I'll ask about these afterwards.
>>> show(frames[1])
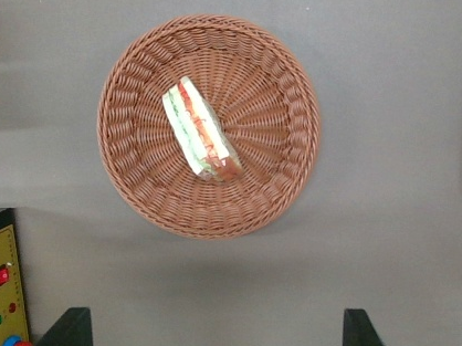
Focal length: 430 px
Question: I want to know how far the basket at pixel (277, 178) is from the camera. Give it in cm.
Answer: 60.0cm

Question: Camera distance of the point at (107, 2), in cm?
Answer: 60.1cm

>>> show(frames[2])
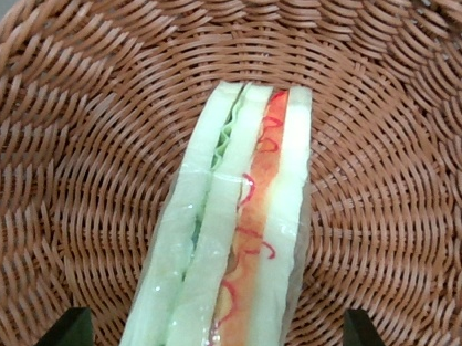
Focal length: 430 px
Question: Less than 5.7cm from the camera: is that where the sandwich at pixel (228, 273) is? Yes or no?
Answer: no

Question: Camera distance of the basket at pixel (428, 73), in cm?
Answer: 20.3cm

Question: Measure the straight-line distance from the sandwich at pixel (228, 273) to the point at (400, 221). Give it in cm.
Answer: 12.1cm

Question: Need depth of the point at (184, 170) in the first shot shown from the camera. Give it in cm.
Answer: 62.0cm

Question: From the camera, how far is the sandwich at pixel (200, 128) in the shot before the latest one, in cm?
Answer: 52.0cm

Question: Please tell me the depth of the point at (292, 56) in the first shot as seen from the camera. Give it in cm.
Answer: 54.5cm

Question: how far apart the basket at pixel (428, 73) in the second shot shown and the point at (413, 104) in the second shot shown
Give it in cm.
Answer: 2.0cm

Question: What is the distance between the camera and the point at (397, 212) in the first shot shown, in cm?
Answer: 62.7cm

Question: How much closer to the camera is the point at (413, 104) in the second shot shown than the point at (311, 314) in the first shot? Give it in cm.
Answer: 43.7cm

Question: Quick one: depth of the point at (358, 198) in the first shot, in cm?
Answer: 62.6cm

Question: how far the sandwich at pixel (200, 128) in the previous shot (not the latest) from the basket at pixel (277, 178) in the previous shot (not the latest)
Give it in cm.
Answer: 14.3cm

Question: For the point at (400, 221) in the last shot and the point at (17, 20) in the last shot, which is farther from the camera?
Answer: the point at (400, 221) in the last shot

